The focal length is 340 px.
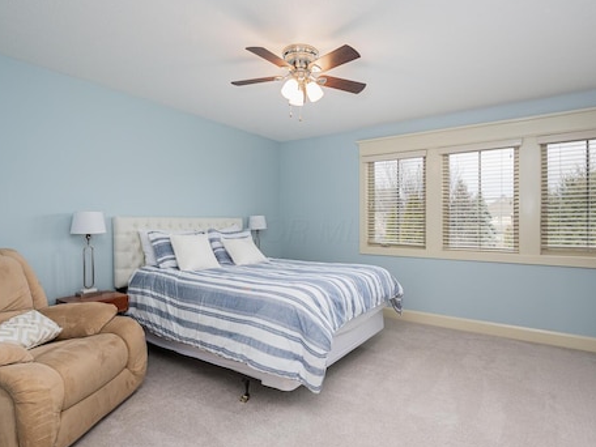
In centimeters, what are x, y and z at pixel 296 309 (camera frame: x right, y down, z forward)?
(-1, 57, 225)

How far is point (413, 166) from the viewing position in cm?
439

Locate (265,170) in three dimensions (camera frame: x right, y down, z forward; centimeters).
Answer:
(-50, -83, 538)

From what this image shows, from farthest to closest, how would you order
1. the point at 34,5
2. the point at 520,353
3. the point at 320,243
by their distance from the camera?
the point at 320,243 > the point at 520,353 > the point at 34,5

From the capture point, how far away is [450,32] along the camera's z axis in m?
2.32

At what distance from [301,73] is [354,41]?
1.44 ft

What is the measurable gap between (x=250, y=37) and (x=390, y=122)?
2561 mm

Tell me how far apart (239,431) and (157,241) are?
2.14m

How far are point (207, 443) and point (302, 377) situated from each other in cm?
66

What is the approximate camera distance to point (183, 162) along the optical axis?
13.7 ft

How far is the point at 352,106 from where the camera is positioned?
383cm

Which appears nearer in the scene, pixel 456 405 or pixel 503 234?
pixel 456 405

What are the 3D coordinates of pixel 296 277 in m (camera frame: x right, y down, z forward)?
(-0.02, 0.47, 2.93)

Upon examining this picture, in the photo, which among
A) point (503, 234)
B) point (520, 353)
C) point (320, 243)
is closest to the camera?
point (520, 353)

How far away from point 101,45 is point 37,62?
75 cm

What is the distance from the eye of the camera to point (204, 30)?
233 centimetres

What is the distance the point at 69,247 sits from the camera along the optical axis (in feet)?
10.3

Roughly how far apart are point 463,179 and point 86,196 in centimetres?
407

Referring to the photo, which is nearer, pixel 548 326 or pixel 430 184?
pixel 548 326

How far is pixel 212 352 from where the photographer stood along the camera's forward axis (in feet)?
8.15

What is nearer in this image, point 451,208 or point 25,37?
point 25,37

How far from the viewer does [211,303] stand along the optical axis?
2565 millimetres

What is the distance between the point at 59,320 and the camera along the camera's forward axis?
2.28 meters
